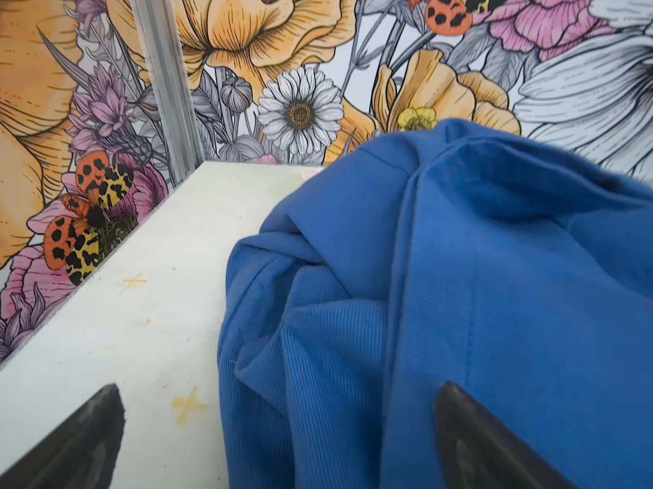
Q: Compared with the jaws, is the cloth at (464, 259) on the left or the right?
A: right
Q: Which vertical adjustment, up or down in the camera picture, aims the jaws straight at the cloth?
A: up
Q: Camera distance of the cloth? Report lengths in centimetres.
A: 13 cm
